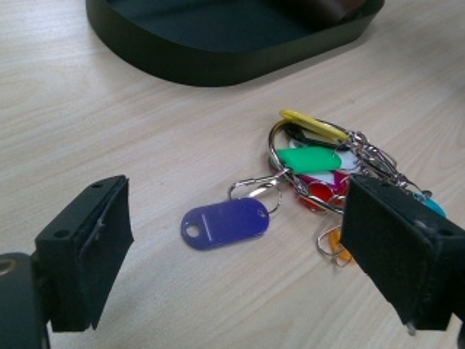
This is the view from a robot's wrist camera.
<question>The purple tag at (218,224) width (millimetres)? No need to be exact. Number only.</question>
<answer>21</answer>
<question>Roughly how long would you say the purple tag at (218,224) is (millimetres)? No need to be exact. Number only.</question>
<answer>47</answer>
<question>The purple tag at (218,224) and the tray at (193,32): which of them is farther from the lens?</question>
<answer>tray</answer>
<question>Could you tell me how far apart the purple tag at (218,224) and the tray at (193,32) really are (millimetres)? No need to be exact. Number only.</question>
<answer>158</answer>
